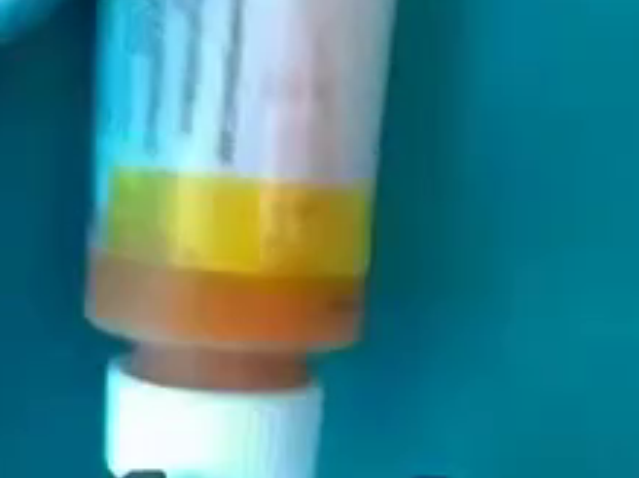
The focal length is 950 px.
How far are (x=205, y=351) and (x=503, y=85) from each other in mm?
67

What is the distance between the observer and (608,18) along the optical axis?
152 millimetres

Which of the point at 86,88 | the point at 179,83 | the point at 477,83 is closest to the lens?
the point at 179,83

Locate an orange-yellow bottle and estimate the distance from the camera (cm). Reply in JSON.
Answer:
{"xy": [231, 147], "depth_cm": 9.7}

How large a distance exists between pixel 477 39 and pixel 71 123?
0.193ft

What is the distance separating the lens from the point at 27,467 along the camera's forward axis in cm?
12.1

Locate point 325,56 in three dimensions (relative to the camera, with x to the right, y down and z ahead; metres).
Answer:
(0.000, -0.018, 0.099)

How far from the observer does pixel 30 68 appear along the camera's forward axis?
116 mm

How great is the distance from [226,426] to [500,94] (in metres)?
0.07

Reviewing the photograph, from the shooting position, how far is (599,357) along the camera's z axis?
0.16m

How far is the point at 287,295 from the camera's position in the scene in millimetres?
100

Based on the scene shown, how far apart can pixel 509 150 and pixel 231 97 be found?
0.202 feet

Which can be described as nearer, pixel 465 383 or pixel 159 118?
pixel 159 118

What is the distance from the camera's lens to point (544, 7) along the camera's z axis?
0.479 ft

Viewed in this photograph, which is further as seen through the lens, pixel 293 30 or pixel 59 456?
pixel 59 456

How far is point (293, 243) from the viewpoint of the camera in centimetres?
10.0

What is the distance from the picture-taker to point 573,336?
0.16 metres

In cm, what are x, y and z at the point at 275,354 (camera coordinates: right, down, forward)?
(-0.5, 1.3, 10.2)
